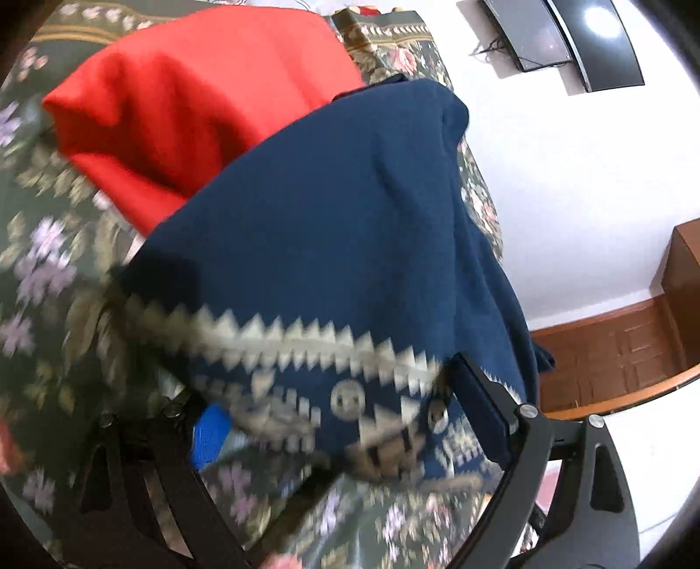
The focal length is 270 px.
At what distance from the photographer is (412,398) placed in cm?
8.8

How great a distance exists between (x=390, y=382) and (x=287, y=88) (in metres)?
0.125

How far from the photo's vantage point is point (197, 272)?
0.222ft

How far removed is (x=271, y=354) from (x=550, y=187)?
1.626 meters

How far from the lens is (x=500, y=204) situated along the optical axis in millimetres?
1315

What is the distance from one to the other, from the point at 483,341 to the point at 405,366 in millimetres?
59

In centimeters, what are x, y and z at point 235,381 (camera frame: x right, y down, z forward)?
(-3.5, 3.0, 7.3)

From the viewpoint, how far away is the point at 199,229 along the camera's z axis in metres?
0.070

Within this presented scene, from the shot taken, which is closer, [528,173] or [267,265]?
[267,265]

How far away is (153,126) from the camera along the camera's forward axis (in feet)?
0.220

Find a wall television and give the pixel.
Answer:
(564, 39)

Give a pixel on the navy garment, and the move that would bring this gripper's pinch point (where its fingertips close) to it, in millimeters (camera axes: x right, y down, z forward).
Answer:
[350,228], offset (0, -54, -40)

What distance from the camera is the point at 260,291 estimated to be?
7.5 centimetres

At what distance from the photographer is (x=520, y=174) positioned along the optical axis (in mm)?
1138

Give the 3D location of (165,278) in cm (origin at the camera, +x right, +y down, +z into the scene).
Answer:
(-5.4, -0.1, 6.5)

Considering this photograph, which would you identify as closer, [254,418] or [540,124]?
[254,418]

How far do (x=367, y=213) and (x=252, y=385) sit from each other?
70 mm

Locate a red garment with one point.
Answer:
[188, 96]

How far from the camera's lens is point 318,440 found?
0.293 ft

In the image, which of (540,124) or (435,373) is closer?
(435,373)
